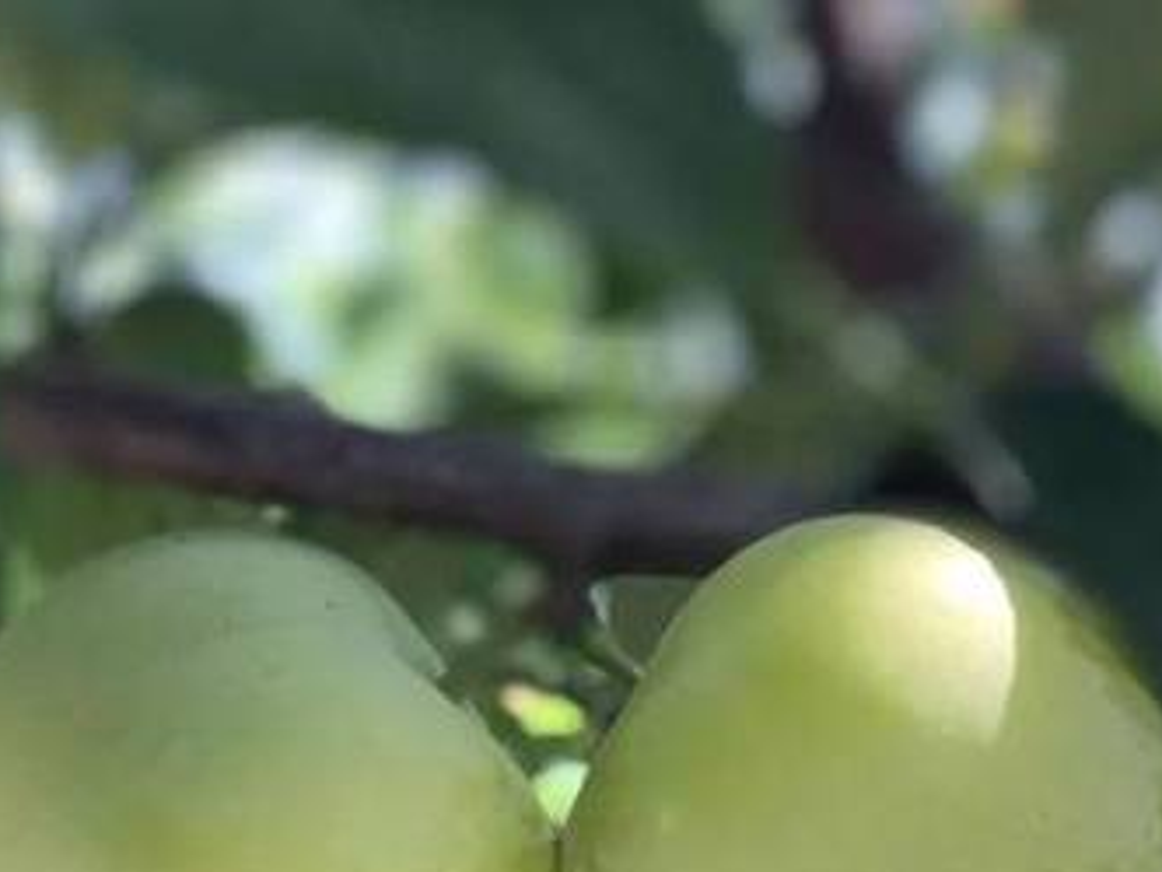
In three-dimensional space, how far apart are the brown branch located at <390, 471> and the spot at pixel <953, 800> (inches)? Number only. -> 3.7
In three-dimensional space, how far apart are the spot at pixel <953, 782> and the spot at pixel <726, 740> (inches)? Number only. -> 0.6
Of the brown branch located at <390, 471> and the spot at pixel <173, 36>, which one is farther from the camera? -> spot at pixel <173, 36>
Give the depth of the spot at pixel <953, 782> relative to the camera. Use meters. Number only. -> 0.347
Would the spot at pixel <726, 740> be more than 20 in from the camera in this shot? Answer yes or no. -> no
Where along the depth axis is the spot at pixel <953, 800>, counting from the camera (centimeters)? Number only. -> 34.7
